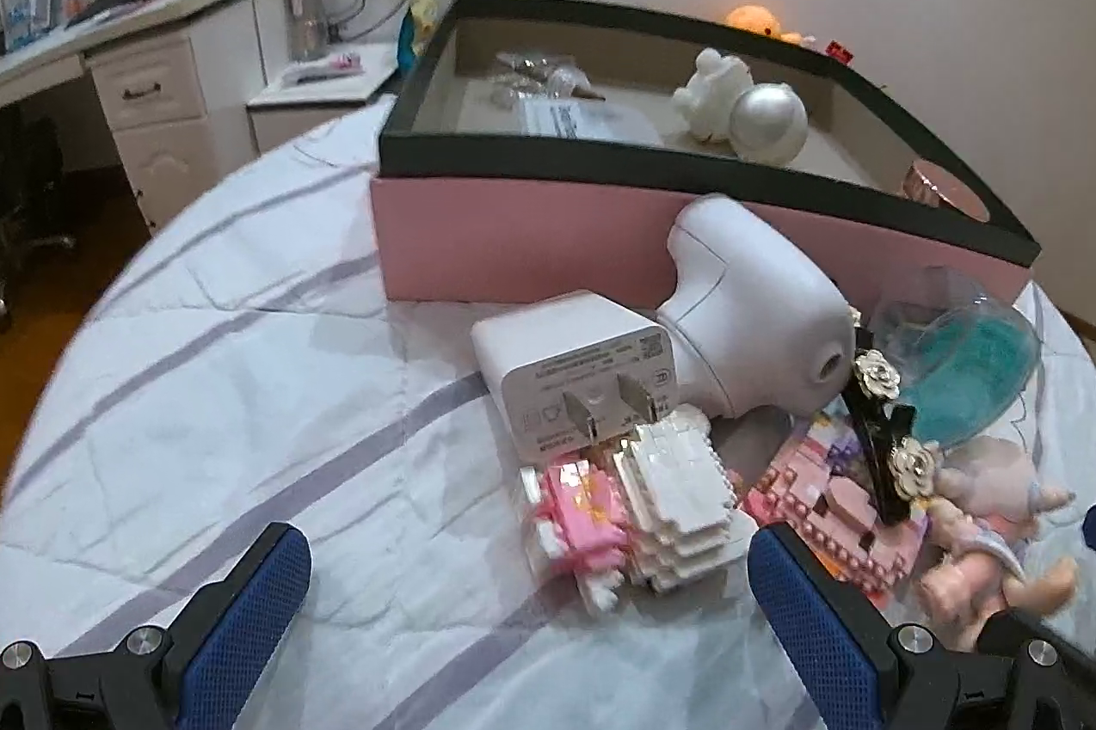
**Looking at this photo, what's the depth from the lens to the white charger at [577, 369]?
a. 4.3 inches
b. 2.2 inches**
a

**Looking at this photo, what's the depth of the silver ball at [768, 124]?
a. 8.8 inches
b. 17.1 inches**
a

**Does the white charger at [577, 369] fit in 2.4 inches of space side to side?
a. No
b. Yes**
b

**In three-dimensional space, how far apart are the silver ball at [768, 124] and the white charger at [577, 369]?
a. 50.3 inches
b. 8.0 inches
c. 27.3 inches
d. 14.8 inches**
b

